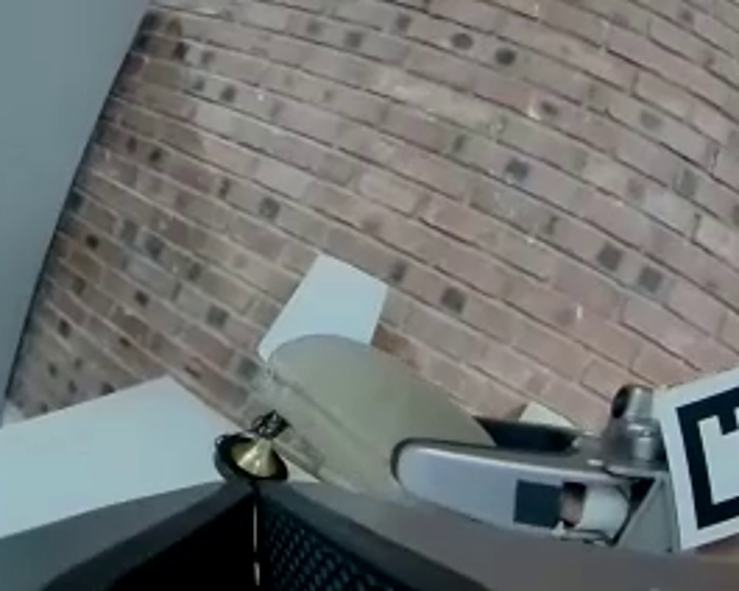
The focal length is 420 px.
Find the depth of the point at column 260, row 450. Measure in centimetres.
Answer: 66.1 cm
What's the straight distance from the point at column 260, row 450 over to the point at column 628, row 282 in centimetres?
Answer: 66.9 cm
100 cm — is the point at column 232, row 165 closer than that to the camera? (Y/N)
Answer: Y
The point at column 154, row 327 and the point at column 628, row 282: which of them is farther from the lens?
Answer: the point at column 154, row 327
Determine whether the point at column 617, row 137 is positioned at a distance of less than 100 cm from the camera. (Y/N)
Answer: Y
